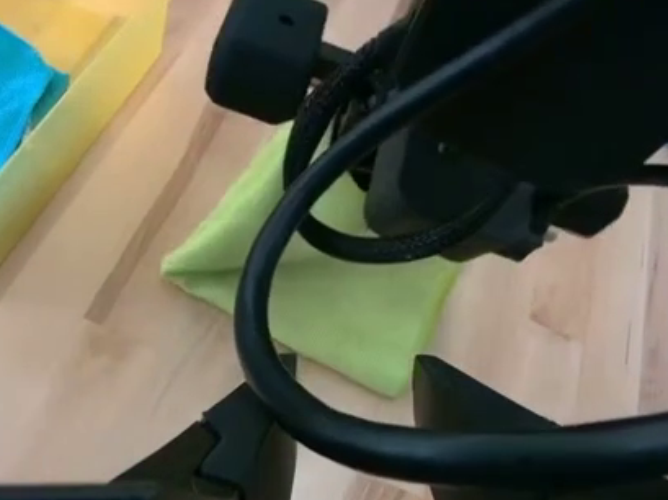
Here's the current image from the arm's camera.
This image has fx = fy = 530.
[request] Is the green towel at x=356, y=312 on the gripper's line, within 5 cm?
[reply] no
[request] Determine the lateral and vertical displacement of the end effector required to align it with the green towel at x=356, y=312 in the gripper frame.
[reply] right 2.0 cm, down 7.7 cm
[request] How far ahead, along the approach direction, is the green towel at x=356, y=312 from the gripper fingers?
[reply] 21.6 cm
